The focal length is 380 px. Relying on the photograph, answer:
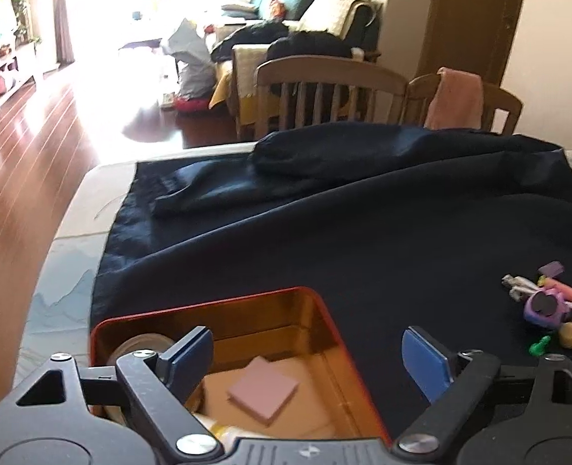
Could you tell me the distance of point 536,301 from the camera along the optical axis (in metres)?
0.33

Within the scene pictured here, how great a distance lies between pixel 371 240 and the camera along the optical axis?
1.431 ft

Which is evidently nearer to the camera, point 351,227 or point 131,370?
point 131,370

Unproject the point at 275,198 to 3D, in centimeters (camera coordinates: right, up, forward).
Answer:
(-1.4, 4.4, 49.3)

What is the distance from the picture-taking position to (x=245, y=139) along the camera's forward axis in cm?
212.2

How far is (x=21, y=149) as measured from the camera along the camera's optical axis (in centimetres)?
218.4

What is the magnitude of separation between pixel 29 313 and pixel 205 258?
8.06 inches

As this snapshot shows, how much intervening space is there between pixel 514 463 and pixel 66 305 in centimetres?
40.0

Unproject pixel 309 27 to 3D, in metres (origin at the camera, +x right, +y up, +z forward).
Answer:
(0.139, 1.375, 2.284)

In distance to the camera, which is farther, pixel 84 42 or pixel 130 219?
pixel 84 42

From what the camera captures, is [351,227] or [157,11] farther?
[157,11]

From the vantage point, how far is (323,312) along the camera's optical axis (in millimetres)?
286

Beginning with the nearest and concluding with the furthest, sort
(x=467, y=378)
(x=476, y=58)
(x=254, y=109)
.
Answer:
(x=467, y=378)
(x=254, y=109)
(x=476, y=58)

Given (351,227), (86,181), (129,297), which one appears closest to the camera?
(129,297)

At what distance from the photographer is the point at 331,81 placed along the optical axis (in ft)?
3.42

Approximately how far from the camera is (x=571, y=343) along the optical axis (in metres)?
0.31

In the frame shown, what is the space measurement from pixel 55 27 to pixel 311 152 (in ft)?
14.68

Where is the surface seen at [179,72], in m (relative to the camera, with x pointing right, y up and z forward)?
(-0.757, 1.124, 2.441)

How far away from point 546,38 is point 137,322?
1383 mm

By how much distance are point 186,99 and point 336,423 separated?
245.6cm

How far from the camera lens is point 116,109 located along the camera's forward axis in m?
2.66

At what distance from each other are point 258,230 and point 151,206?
0.16 metres

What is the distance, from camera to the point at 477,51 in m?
2.15
